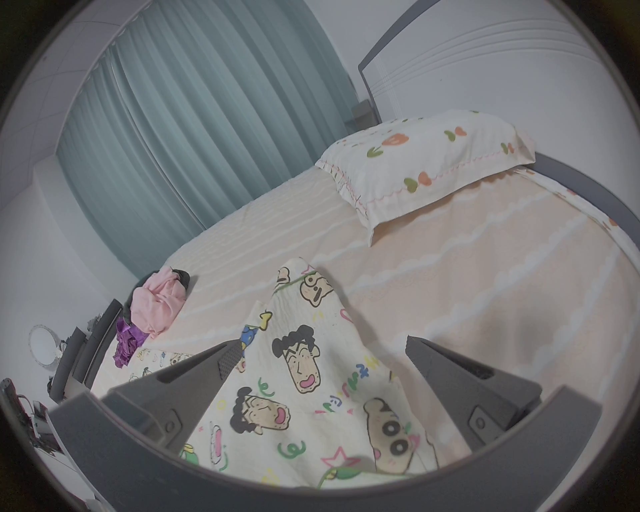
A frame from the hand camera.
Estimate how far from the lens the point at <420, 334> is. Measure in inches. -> 4.9in.
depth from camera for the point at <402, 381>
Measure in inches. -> 4.1in.
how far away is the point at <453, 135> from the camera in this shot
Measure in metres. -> 0.202m.
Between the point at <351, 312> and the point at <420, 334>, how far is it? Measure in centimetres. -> 6.9cm.
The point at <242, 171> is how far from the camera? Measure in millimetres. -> 1210mm.
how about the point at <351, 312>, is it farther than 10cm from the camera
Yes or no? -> Yes.
